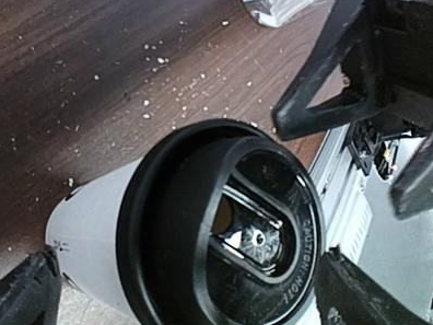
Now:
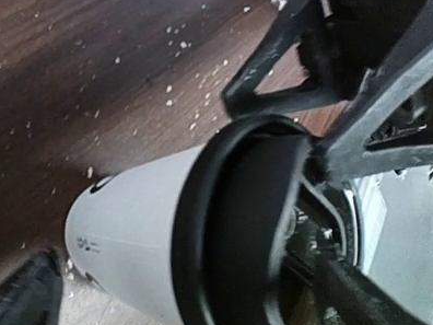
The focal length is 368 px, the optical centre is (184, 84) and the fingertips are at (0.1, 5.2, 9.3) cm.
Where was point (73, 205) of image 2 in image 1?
[53, 211]
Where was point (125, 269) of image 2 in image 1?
[88, 265]
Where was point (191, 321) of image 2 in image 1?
[135, 304]
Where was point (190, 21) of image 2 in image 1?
[168, 37]
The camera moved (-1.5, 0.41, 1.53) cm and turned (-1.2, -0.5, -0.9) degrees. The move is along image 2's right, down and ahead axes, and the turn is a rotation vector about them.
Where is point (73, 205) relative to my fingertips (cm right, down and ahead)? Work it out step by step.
Same point in image 1: (53, 211)
Lens distortion: too large to triangulate
Estimated depth ≈ 17.2 cm
Right of the camera ≈ -5.6 cm
Down from the camera ≈ 6.0 cm
From the fingertips = (right, down, depth) − fingertips = (-5.6, 6.0, 17.2) − (0.1, 5.2, 9.3) = (-5.7, 0.8, 7.9) cm
Would the fingertips close on that exact spot? no
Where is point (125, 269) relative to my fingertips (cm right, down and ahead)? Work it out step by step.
Same point in image 1: (88, 265)
Lens distortion: too large to triangulate
Estimated depth ≈ 10.7 cm
Right of the camera ≈ -1.9 cm
Down from the camera ≈ 5.9 cm
From the fingertips = (right, down, depth) − fingertips = (-1.9, 5.9, 10.7) − (0.1, 5.2, 9.3) = (-2.0, 0.7, 1.4) cm
Would the fingertips close on that exact spot? maybe
